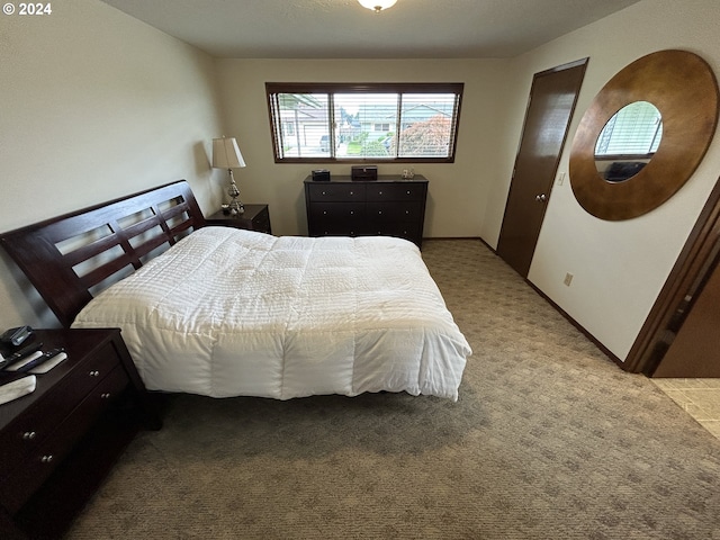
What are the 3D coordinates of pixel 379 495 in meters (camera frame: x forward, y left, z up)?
(1.35, -0.09, -1.05)

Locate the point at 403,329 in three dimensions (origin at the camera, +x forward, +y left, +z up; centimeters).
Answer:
(147, -22, -30)

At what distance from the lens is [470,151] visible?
13.0ft

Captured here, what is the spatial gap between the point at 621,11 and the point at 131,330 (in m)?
3.74

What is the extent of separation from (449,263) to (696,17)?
2588 millimetres

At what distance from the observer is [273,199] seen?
4.14 meters

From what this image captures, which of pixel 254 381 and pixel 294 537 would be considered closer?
pixel 294 537

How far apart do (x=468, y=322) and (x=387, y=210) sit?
1.85 m

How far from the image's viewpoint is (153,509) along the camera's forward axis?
1.29 m

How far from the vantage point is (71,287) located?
1553 millimetres

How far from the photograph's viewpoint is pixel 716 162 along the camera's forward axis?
1551mm

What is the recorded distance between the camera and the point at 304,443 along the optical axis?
1.57m

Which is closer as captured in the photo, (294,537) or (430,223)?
(294,537)

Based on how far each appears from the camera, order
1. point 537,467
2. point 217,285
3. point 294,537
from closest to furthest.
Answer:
point 294,537 < point 537,467 < point 217,285

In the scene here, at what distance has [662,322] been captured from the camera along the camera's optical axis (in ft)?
6.11

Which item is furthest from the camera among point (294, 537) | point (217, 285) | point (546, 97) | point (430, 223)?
point (430, 223)

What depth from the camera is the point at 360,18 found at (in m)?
2.28

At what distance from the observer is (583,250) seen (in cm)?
246

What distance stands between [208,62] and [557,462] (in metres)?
4.65

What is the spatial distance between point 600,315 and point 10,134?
379cm

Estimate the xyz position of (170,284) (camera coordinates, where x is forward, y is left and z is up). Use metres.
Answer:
(1.69, 1.10, -0.08)

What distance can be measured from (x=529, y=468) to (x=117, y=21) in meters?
3.74

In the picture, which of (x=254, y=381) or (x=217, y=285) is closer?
(x=254, y=381)
